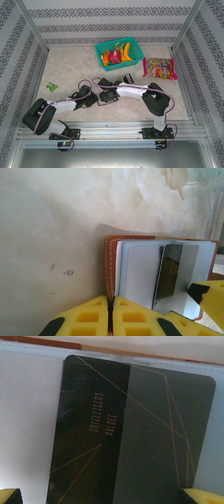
[request] is the gripper right of the dark card @ <128, 460>
[A] No [B] Yes
[reply] A
[request] Seen from my wrist camera, is the dark card @ <128, 460> above or below my line, and how far?
[reply] Up: 0.010 meters.
[request] What depth would a depth sensor at the camera report for the dark card @ <128, 460>?
[A] 0.099 meters [B] 0.022 meters [C] 0.211 meters [D] 0.046 meters
[reply] A
